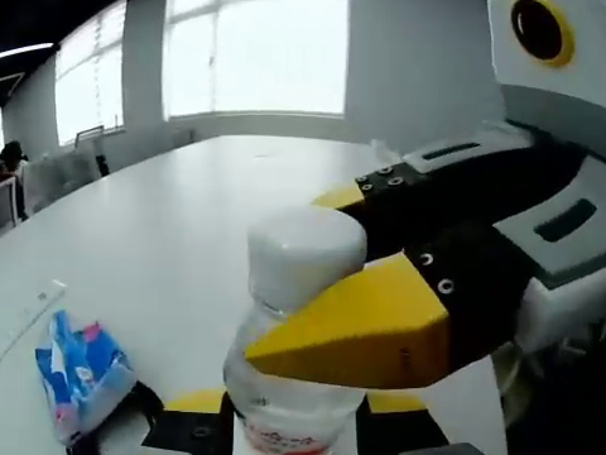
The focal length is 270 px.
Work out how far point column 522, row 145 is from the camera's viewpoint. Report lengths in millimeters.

73 mm

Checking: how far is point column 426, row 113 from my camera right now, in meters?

1.727 m

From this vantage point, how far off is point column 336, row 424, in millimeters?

81 mm

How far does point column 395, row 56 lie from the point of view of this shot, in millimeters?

1601 mm

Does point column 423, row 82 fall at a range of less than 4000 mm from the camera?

yes

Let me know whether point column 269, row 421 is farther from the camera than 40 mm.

yes

